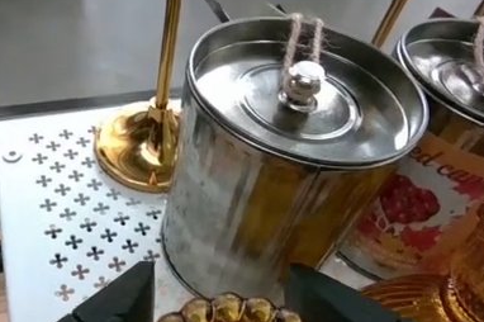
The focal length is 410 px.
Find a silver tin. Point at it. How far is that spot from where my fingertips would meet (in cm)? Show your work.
Where the fingertips would meet: pixel (219, 285), depth ~ 11.0 cm
Silver tin: pixel (284, 170), depth ~ 11.3 cm
Forward = object depth - fingertip depth = 11.3 - 11.0 = 0.3 cm
Right of the fingertips ~ 1.8 cm
Down from the fingertips ~ -3.1 cm
Straight-line distance = sqrt(forward**2 + right**2 + down**2) = sqrt(0.3**2 + 1.8**2 + (-3.1)**2) = 3.6 cm
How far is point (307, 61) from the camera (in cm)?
12.8
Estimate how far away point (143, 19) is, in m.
2.296
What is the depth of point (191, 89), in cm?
12.2
